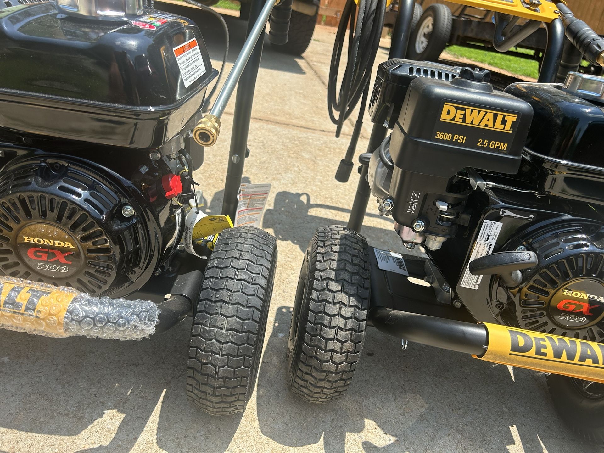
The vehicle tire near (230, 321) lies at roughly 36.7 in from the camera.
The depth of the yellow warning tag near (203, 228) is 43.5 in.
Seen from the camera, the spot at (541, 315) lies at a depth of 36.7 in.
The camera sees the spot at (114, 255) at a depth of 35.7 in.
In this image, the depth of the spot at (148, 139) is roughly 34.7 in.
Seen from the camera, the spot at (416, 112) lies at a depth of 34.7 in.
